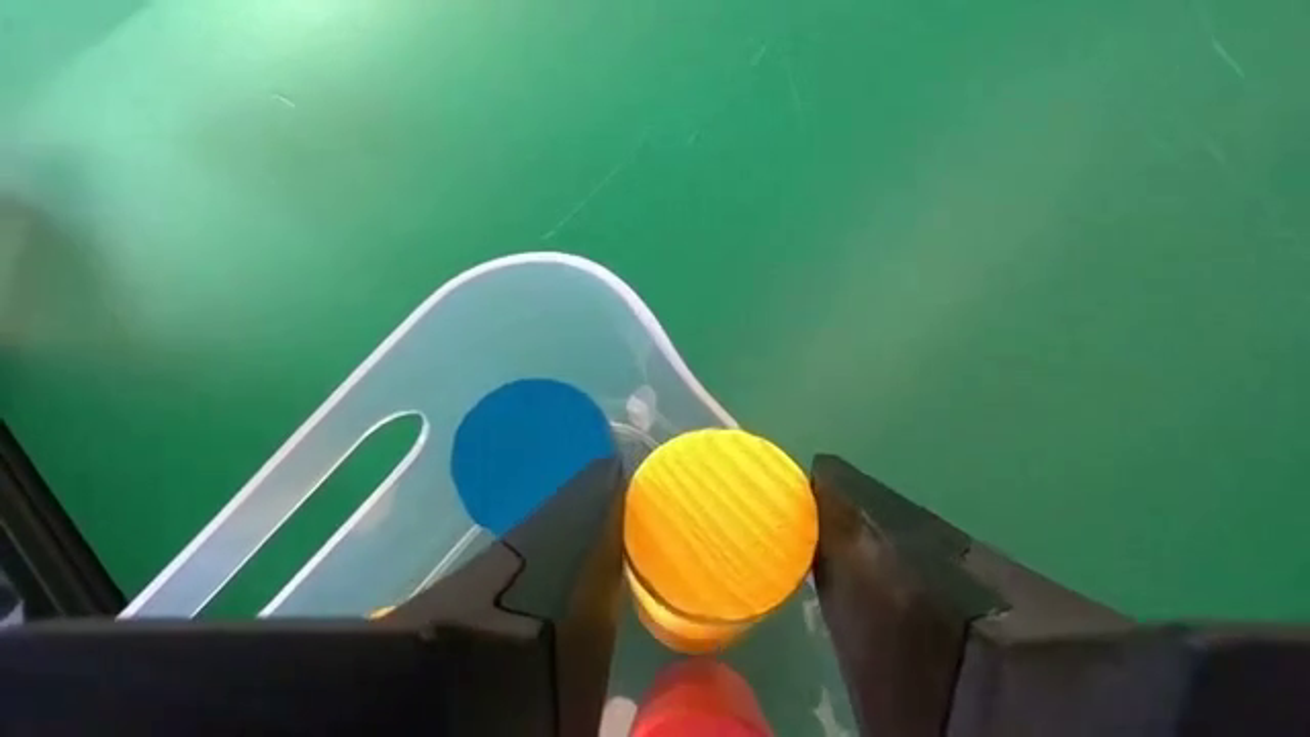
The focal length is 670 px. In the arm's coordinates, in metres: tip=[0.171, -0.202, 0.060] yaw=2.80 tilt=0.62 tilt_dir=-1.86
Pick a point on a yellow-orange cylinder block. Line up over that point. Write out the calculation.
Yellow-orange cylinder block: at (719, 525)
Where the gripper would land: (720, 489)
Gap right in the image ≈ -0.001 m
Gap up in the image ≈ -0.007 m
Image right, in the arm's axes = (cos(yaw), sin(yaw)) = (cos(2.80), sin(2.80)) = (-0.942, 0.335)
Image up, in the arm's axes = (-sin(yaw), cos(yaw)) = (-0.335, -0.942)
Move = gap right × image right + gap up × image up = -0.001 × (-0.942, 0.335) + (-0.007) × (-0.335, -0.942) = (0.003, 0.006) m
Goal = tip + move = (0.171, -0.202) + (0.003, 0.006) = (0.174, -0.196) m
Distance to move = √(0.003² + 0.006²) = 0.007 m
Already lined up (within 0.02 m)? 0.007 < 0.02, so yes
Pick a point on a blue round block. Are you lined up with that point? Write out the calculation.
Blue round block: at (529, 451)
Where the gripper would land: (720, 489)
Gap right in the image ≈ -0.032 m
Gap up in the image ≈ 0.007 m
Image right, in the arm's axes = (cos(yaw), sin(yaw)) = (cos(2.80), sin(2.80)) = (-0.942, 0.335)
Image up, in the arm's axes = (-sin(yaw), cos(yaw)) = (-0.335, -0.942)
Move = gap right × image right + gap up × image up = -0.032 × (-0.942, 0.335) + 0.007 × (-0.335, -0.942) = (0.028, -0.017) m
Goal = tip + move = (0.171, -0.202) + (0.028, -0.017) = (0.199, -0.219) m
Distance to move = √(0.028² + (-0.017)²) = 0.033 m
Lined up (within 0.02 m)? 0.033 ≥ 0.02, so no
